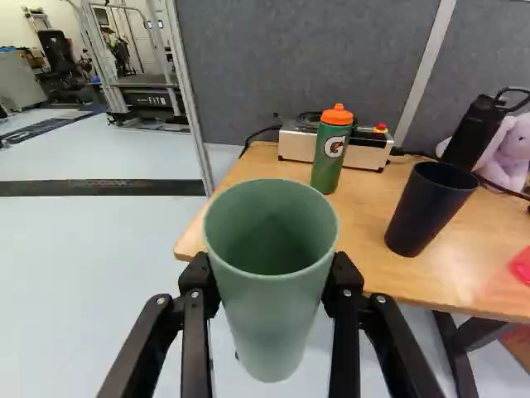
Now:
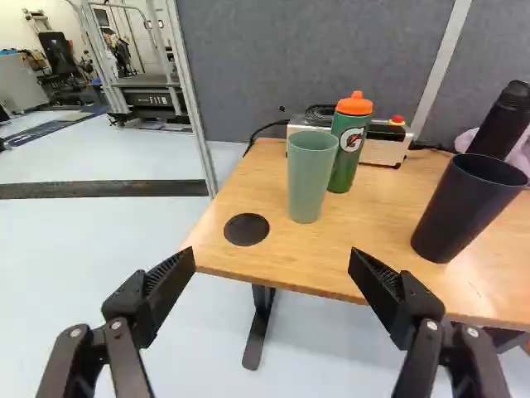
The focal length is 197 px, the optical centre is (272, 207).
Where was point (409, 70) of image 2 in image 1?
[393, 82]
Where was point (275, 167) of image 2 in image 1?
[268, 169]
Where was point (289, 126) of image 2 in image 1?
[281, 131]
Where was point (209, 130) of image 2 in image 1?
[206, 133]
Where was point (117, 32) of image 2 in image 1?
[116, 32]
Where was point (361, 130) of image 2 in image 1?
[343, 138]
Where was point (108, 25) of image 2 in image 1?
[107, 24]
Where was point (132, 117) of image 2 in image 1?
[130, 116]
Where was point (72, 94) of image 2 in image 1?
[70, 93]
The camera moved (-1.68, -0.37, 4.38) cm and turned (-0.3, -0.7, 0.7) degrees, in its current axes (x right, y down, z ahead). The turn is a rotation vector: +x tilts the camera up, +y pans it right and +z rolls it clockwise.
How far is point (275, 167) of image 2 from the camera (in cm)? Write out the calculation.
Same point in image 1: (268, 169)
Lens distortion: small
Without the rotation = (268, 169) rotated by (0.3, 0.7, -0.7) degrees = (270, 168)
Shift in x = 270 − 275 = -5 px, too small to triangulate
Depth ≈ 60.7 cm
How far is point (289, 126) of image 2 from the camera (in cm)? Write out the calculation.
Same point in image 1: (281, 131)
Lens distortion: small
Without the rotation = (281, 131) rotated by (0.3, 0.7, -0.7) degrees = (282, 130)
Shift in x = 282 − 289 = -7 px, too small to triangulate
Depth ≈ 59.1 cm
